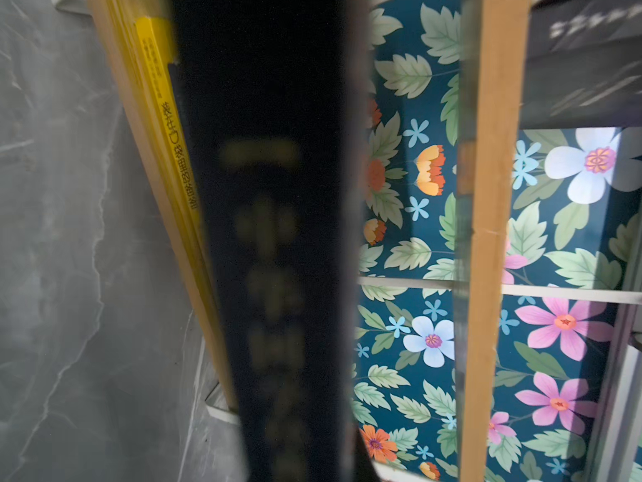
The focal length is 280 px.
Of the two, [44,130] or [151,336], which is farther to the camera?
[151,336]

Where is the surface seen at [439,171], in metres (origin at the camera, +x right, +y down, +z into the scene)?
(0.155, -0.086, 0.375)

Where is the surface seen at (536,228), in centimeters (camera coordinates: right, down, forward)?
(26.4, -1.6, 35.7)

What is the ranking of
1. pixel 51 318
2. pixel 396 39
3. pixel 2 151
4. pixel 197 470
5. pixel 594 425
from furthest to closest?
pixel 594 425
pixel 396 39
pixel 51 318
pixel 2 151
pixel 197 470

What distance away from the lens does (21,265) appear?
13.2 centimetres

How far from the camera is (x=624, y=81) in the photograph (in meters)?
0.115

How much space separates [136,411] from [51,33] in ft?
0.707

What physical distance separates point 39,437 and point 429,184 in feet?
1.347

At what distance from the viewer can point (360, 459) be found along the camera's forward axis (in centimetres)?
6.5

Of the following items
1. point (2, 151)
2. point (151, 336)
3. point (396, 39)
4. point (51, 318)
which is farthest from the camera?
point (396, 39)

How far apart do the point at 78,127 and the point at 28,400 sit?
134 millimetres

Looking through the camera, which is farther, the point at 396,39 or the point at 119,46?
the point at 396,39

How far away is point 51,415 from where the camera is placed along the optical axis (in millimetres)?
147

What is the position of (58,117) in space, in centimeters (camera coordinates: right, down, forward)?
(-14.0, -6.1, 14.1)

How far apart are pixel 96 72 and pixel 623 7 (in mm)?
229

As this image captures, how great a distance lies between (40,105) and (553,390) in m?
0.604

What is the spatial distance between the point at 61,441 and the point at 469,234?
9.00 inches

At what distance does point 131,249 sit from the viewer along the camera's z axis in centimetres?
18.2

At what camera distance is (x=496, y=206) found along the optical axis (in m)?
0.101

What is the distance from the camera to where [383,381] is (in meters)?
0.519

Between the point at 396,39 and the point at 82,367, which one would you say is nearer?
the point at 82,367

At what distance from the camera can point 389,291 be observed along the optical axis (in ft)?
1.494

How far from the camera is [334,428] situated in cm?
6.7
